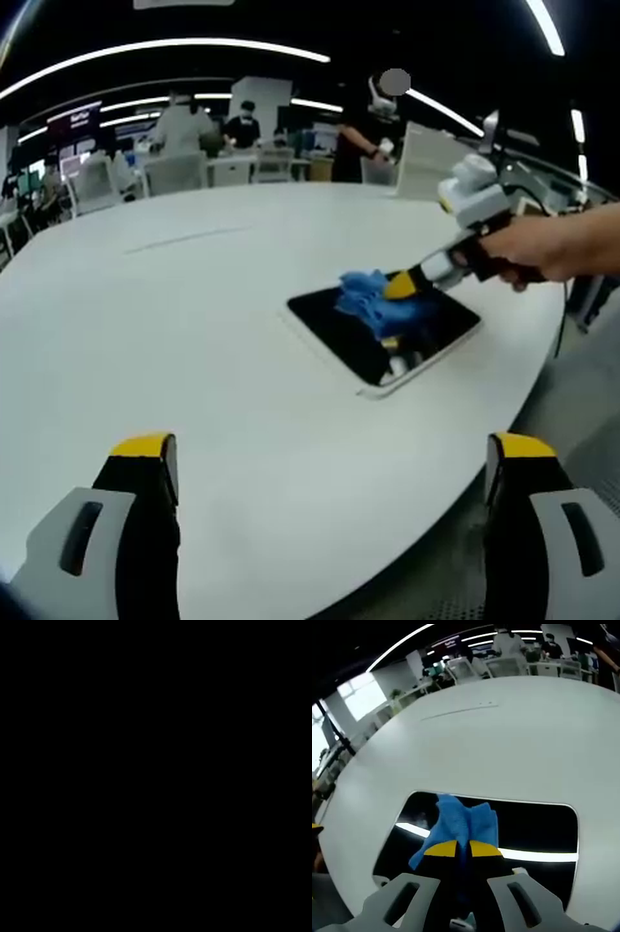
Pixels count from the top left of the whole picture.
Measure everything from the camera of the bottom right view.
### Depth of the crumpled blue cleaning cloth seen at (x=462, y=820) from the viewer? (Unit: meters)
0.115 meters

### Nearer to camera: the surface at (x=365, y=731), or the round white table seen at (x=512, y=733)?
the round white table seen at (x=512, y=733)

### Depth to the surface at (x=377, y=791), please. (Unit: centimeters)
24.6 centimeters

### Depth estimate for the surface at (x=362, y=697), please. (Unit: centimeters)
303.8 centimeters

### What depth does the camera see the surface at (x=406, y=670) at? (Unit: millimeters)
3928 millimeters

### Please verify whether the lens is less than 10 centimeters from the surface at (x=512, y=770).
nope

